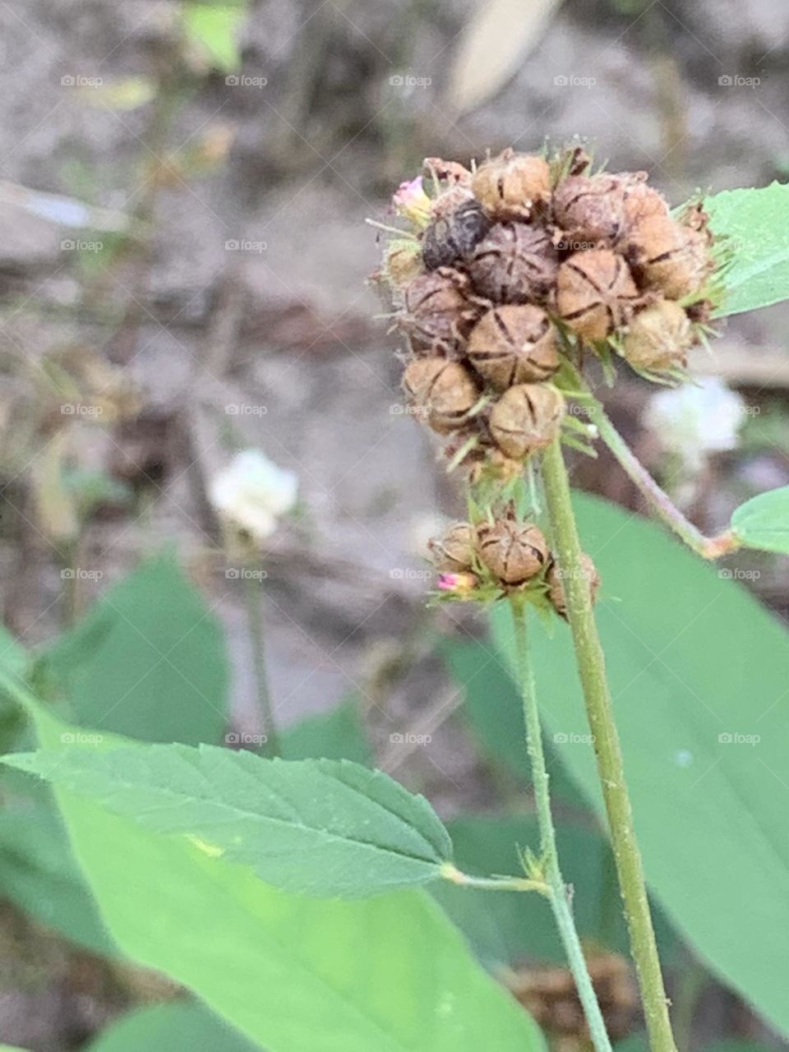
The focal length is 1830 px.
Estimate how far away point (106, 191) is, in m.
0.23
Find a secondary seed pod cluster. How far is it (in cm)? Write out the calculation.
Pixel: (537, 292)
Edge pixels: (408, 361), (698, 209)
Size in the image = √((698 - 408)² + (361 - 209)²) = 327 px
Physical size ≈ 1.5 cm
Distance = focal length · physical size / size in the image = 1830 · 1.5 / 327 = 8.4 cm
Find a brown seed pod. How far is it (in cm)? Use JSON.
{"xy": [514, 346], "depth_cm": 8.3}
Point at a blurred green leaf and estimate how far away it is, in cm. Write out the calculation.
Pixel: (146, 661)
Edge pixels: (100, 597), (205, 740)
Size in the image = √((205 - 100)² + (740 - 597)²) = 177 px
Physical size ≈ 1.5 cm
Distance = focal length · physical size / size in the image = 1830 · 1.5 / 177 = 15.5 cm
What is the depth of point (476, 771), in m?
0.19
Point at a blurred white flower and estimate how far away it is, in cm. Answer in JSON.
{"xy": [695, 420], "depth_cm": 16.8}
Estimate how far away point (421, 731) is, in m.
0.19
